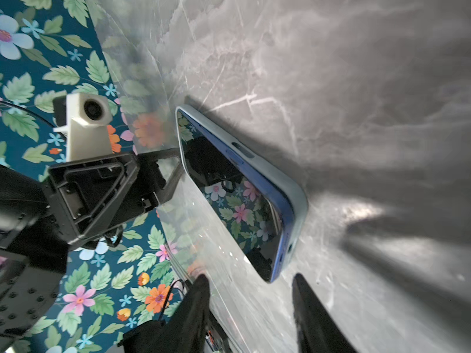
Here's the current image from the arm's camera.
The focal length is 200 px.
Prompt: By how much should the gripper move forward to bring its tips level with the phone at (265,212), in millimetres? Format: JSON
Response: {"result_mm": 46}

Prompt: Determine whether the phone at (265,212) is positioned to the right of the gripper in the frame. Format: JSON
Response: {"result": true}

